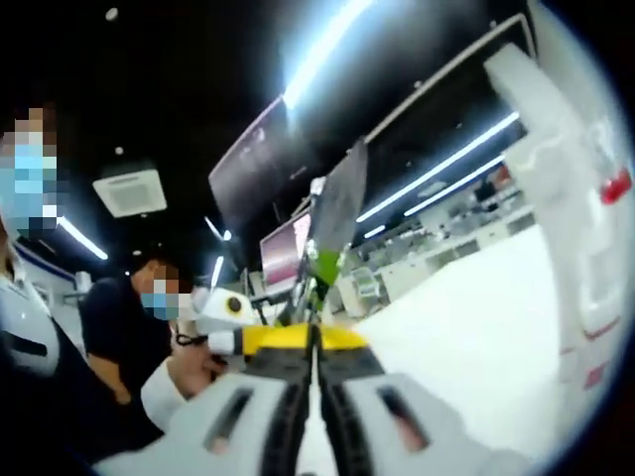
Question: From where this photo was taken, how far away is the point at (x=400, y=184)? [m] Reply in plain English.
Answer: The point at (x=400, y=184) sits about 4.54 m away.

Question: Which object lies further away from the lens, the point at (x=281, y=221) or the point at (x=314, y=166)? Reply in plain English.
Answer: That's the point at (x=281, y=221).

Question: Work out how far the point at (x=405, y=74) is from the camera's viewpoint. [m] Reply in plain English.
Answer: Estimated at 1.84 m.

